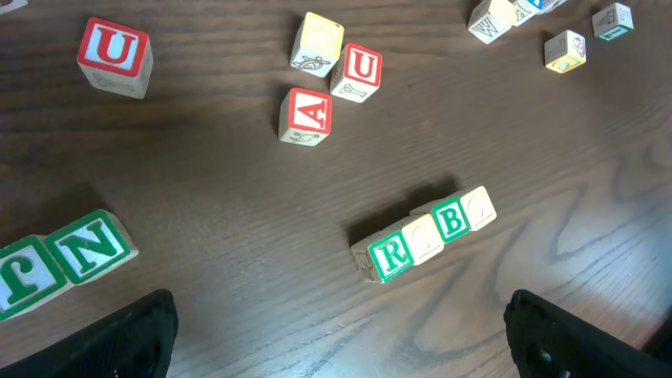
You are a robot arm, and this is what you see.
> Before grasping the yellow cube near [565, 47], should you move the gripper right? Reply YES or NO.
YES.
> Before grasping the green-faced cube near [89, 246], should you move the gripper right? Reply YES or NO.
NO.
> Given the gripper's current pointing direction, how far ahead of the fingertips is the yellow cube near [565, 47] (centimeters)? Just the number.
32.8
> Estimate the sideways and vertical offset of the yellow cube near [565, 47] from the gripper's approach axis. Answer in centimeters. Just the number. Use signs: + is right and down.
[24.7, -4.9]
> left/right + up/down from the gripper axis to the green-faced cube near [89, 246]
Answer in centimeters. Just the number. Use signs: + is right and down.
[-12.7, 3.0]
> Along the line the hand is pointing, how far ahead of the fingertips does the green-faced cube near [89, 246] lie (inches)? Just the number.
2.8
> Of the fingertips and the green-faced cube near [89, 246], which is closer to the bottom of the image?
The fingertips.
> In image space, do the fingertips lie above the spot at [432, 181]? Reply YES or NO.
NO.
